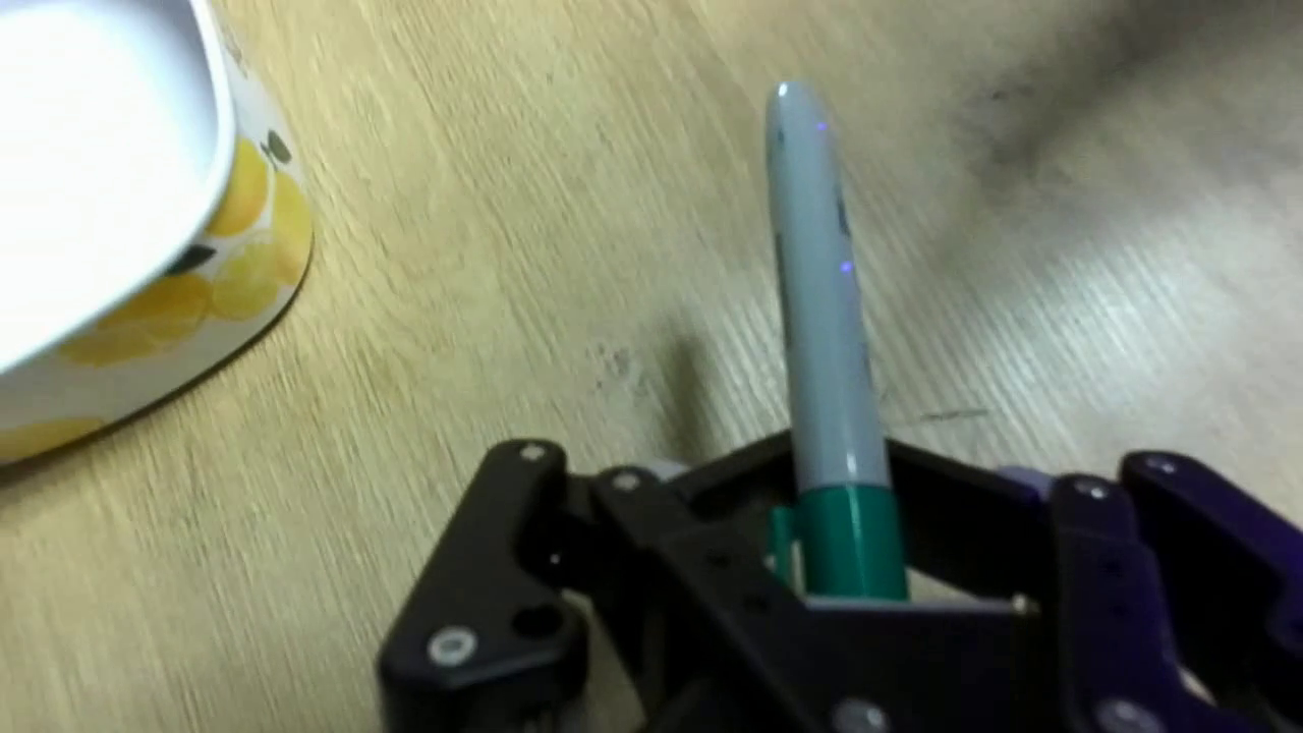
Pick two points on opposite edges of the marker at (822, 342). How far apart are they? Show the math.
Real span ≈ 1.6 cm
Edge pixels: (785, 348), (866, 337)
Span in pixels = sqrt((866 - 785)^2 + (348 - 337)^2) = 82 px
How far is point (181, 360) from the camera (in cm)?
22.8
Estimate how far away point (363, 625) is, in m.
0.224
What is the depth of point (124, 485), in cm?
23.6
